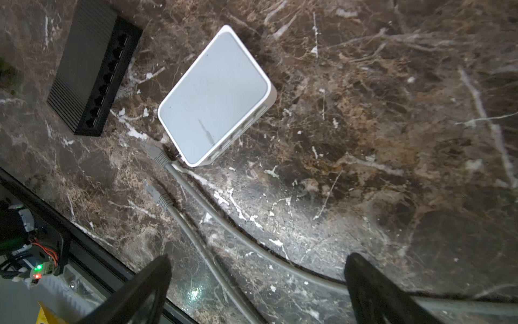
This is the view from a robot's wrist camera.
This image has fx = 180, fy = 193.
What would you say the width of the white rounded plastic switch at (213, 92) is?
10.5 centimeters
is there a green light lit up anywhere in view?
Yes, at the left edge.
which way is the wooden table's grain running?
The surface isn't wood grain, it's brown with pale marble-like veining.
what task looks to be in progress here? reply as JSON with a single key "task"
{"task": "handling network cables and switches, possibly to plug a cable in"}
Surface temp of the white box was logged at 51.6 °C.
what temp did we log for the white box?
The white box was logged at 51.6 °C.
